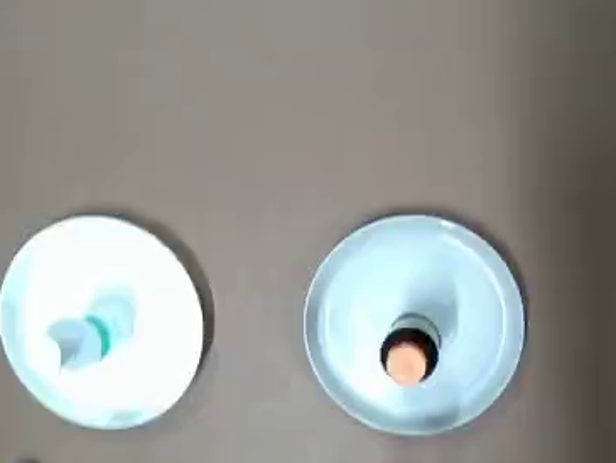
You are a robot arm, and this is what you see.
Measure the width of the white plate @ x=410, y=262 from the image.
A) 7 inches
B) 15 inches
A
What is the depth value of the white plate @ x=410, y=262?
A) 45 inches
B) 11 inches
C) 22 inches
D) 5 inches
C
